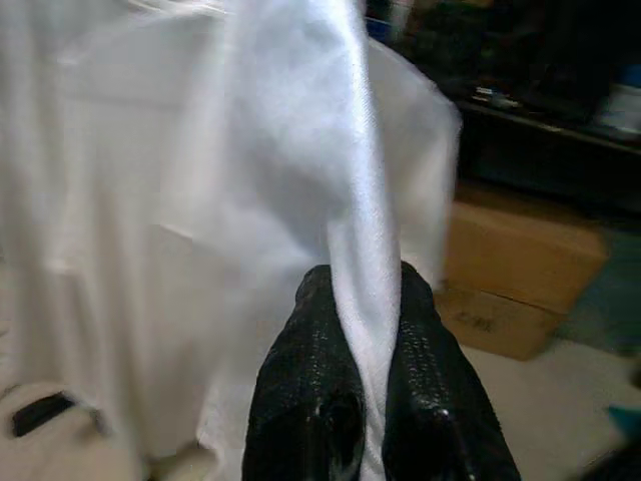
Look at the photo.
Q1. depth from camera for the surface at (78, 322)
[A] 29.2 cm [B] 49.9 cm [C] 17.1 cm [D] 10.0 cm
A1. B

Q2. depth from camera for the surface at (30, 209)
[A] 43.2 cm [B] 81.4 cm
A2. A

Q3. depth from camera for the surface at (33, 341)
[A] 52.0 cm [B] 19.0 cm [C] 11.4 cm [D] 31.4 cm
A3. A

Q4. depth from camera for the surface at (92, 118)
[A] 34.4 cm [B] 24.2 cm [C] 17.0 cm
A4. A

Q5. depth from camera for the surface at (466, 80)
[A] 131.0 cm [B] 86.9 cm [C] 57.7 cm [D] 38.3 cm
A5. B

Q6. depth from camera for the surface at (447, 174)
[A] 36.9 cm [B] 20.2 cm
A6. A

